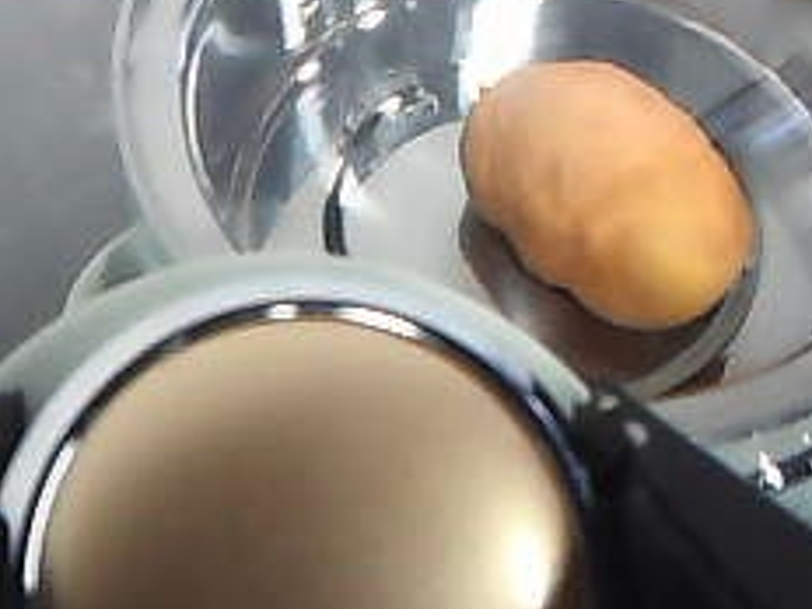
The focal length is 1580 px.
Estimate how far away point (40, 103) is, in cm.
58.7
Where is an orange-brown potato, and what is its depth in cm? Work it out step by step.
Pixel: (593, 169)
Edges: (500, 82), (718, 299)
Size in pixels = √((718 - 500)² + (299 - 82)²) = 308 px
Physical size ≈ 8.9 cm
Distance from the camera = focal length · physical size / size in pixels = 1580 · 8.9 / 308 = 45.7 cm
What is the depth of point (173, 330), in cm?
11.2
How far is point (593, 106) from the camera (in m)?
0.453
